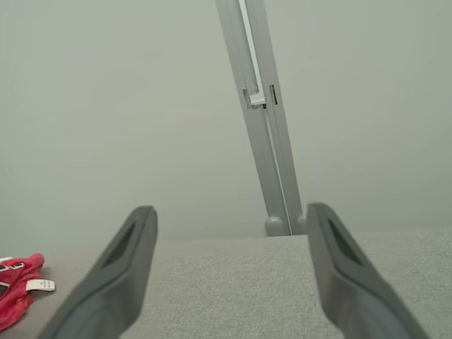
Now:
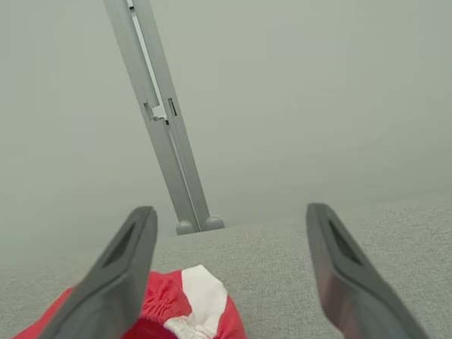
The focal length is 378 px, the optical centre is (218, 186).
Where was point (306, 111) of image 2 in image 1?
[431, 103]
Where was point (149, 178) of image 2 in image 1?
[242, 166]
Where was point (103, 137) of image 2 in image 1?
[197, 123]
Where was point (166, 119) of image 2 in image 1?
[265, 106]
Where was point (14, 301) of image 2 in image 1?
hidden
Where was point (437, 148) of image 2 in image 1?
out of view
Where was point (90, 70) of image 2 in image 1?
[189, 53]
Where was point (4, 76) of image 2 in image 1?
[105, 59]
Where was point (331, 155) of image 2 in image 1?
out of view
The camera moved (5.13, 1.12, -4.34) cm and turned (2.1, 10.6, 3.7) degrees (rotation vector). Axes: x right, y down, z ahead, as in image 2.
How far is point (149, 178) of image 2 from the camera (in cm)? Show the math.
Same point in image 1: (242, 166)
Lens distortion: small
With the camera's turn undone = (242, 166) rotated by (-2.1, -10.6, -3.7) degrees = (171, 181)
Shift in x = 171 - 149 = 22 px
Pixels from centre = 171 - 218 = -47 px
Depth = (focal length * move right - pixels from centre * move ahead) / shift = (378 * 5.13 - (-47) * (-4.34)) / 22 = (1939.14 - 203.98) / 22 = 1735.16 / 22 = 78.9 cm
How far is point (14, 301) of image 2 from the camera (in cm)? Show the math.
Same point in image 1: hidden, so can't triangulate
Depth by eye ~ 43.7 cm
